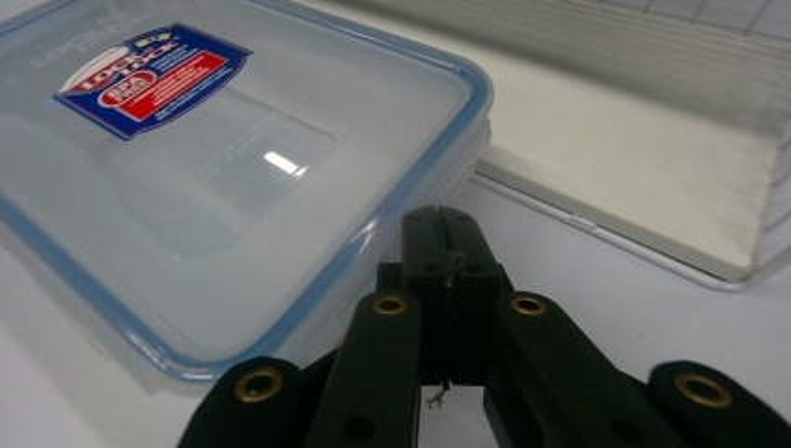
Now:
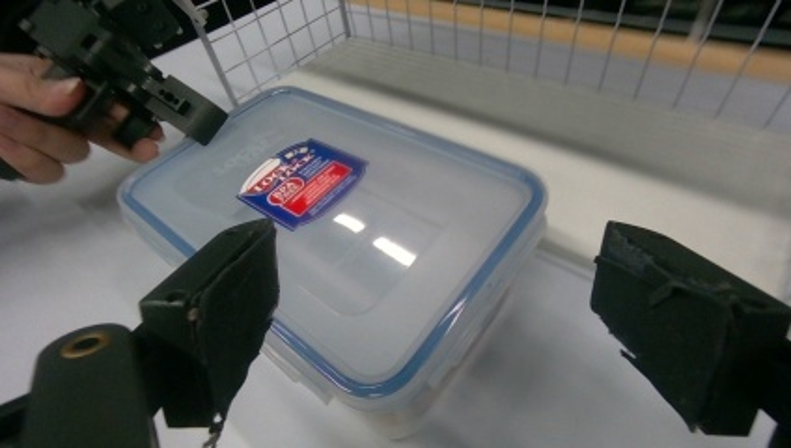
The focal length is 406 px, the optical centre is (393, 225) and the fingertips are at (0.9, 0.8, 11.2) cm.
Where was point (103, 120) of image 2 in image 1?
out of view
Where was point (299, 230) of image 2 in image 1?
[137, 139]
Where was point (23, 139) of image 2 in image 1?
out of view
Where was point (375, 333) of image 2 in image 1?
[232, 281]
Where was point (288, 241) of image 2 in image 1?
[117, 154]
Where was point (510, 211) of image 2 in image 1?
[440, 112]
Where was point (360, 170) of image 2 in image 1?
[239, 62]
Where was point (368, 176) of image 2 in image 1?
[248, 68]
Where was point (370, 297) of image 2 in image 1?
[230, 228]
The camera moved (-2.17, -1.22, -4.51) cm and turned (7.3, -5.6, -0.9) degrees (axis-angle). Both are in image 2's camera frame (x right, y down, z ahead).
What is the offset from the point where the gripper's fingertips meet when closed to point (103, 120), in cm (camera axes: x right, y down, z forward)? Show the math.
Same point in image 1: out of view, so can't triangulate
Depth ≈ 26.0 cm
Right of the camera ≈ -18.8 cm
Down from the camera ≈ -6.8 cm
Offset = (right, down, depth) - fingertips = (-18.8, -6.8, 26.0) - (0.9, 0.8, 11.2) = (-19.7, -7.6, 14.8) cm
Between the fingers? no
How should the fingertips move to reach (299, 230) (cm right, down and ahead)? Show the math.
Same point in image 1: (137, 139)
Lens distortion: small
With the camera's turn undone = (137, 139) rotated by (-7.3, 5.6, 0.9) degrees = (194, 192)
Parallax in x = 194 - 299 = -105 px
Pixels from centre = 194 - 393 = -199 px
Depth = (focal length × move right - pixels from centre × move ahead) / parallax = (406 × (-2.17) - (-199) × (-4.51)) / (-105) = (-881.02 - 897.49) / (-105) = -1778.51 / (-105) = 16.9 cm
Right of the camera = (x - centre x) × depth / focal length = (299 - 393) × 16.9 / 406 = -3.9 cm
Down from the camera = (y - centre y) × depth / focal length = (230 - 225) × 16.9 / 406 = 0.2 cm
Offset = (right, down, depth) - fingertips = (-3.9, 0.2, 16.9) - (0.9, 0.8, 11.2) = (-4.8, -0.6, 5.7) cm
Between the fingers? no
